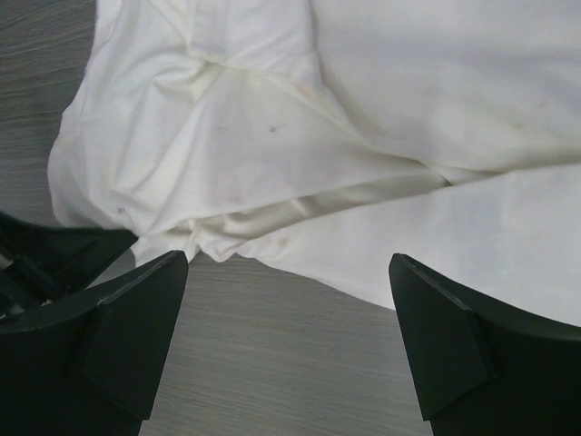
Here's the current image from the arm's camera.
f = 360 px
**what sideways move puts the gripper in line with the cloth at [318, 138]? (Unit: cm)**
2.1 centimeters to the right

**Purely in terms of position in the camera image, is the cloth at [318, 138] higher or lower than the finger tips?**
higher

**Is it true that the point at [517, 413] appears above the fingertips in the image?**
no

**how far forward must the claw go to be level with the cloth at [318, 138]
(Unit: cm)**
12.9 centimeters

